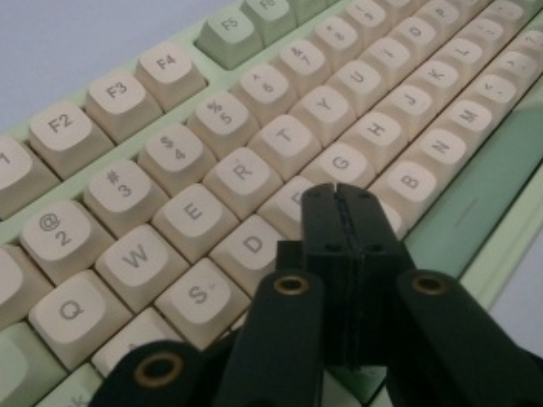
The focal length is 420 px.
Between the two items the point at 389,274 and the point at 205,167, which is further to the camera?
the point at 205,167

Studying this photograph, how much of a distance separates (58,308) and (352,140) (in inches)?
3.74

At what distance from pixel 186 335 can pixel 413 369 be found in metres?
0.06

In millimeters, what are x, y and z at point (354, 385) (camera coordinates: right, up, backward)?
(18, -39, -88)

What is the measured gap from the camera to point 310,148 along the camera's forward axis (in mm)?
132

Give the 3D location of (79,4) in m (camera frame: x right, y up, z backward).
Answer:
(-0.099, 0.102, -0.215)

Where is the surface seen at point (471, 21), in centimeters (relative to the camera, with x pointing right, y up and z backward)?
(8.7, 7.9, -17.4)

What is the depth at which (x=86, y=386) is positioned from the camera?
0.10 meters

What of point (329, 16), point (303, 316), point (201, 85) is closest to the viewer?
point (303, 316)

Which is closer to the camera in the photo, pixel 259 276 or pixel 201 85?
pixel 259 276

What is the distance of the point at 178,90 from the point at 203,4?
10.3 centimetres

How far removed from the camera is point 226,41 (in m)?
0.14

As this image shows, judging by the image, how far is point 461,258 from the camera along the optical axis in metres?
0.12

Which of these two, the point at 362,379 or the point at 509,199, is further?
the point at 509,199

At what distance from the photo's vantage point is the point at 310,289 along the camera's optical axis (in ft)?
0.22

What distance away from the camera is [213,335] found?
10.3 cm

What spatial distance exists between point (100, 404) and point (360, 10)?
0.16 metres

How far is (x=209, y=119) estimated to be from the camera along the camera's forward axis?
129 mm

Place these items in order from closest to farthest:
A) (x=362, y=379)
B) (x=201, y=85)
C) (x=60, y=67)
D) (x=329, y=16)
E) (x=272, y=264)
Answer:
(x=362, y=379) < (x=272, y=264) < (x=201, y=85) < (x=329, y=16) < (x=60, y=67)

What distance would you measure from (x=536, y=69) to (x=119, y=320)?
0.17 metres

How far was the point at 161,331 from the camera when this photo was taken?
10.1cm

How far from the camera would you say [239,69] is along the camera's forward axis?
0.15 m

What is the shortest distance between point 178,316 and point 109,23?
167 millimetres
